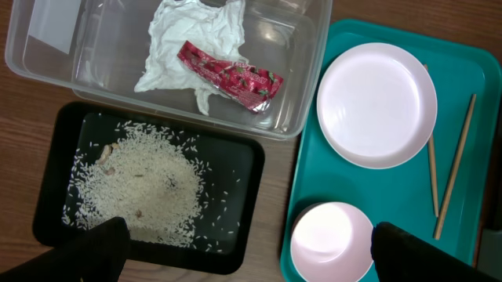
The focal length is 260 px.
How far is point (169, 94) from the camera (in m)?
0.36
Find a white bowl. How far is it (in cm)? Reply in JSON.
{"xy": [377, 100], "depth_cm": 39.1}
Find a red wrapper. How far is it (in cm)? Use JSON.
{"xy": [249, 83], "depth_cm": 33.8}
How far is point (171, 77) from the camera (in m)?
0.33
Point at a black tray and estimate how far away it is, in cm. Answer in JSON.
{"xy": [234, 153], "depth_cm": 37.5}
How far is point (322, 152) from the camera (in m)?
0.39
